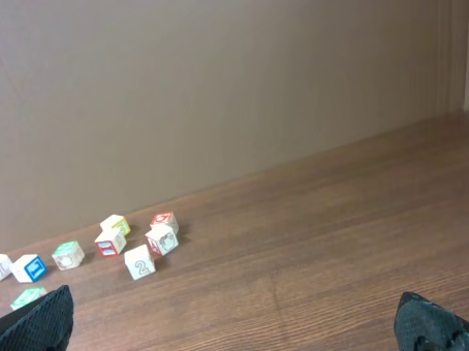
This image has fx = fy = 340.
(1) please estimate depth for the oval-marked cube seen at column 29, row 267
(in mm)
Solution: about 496 mm
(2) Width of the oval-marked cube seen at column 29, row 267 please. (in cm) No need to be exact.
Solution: about 4 cm
